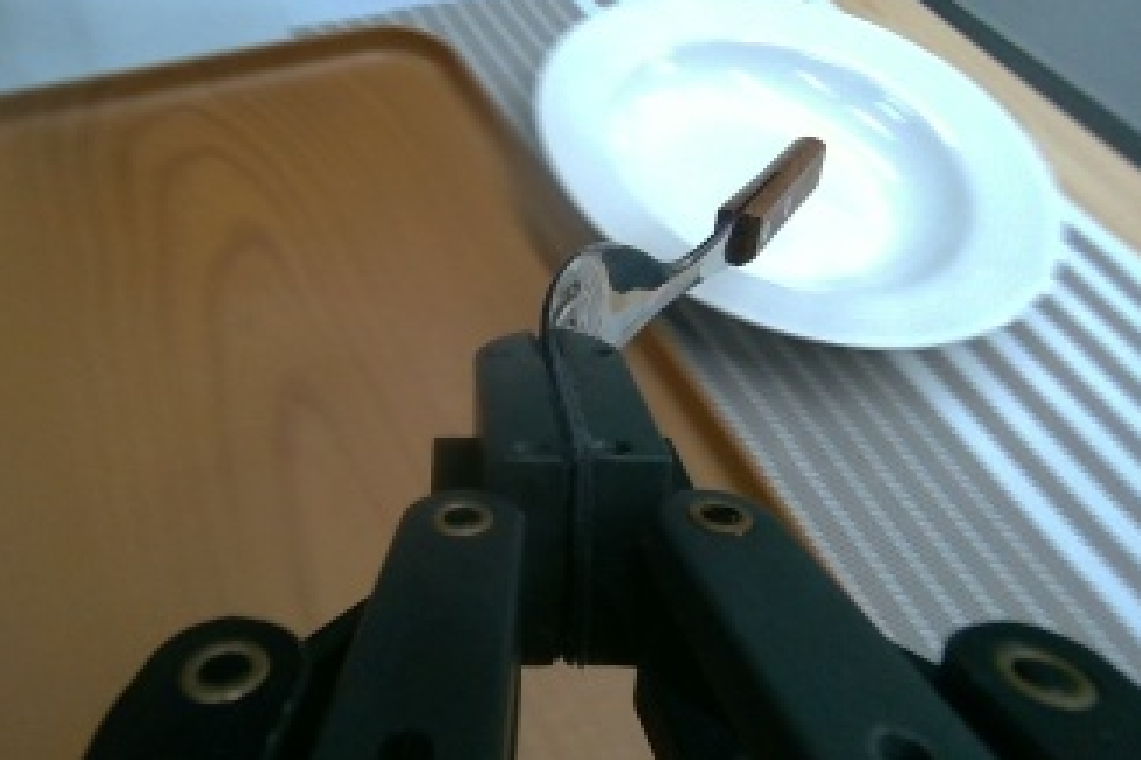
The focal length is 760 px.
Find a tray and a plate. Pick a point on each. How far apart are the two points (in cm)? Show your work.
Tray: pixel (134, 285), depth ≈ 26.8 cm
Plate: pixel (929, 197), depth ≈ 31.9 cm
Offset across the image ≈ 31.4 cm
Depth offset = 31.9 - 26.8 = 5.1 cm
Distance = √(offset across the image² + depth offset²) = √(31.4² + 5.1²) = 31.8 cm
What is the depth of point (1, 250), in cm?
27.0
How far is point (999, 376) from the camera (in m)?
0.29
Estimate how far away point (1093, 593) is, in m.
0.24
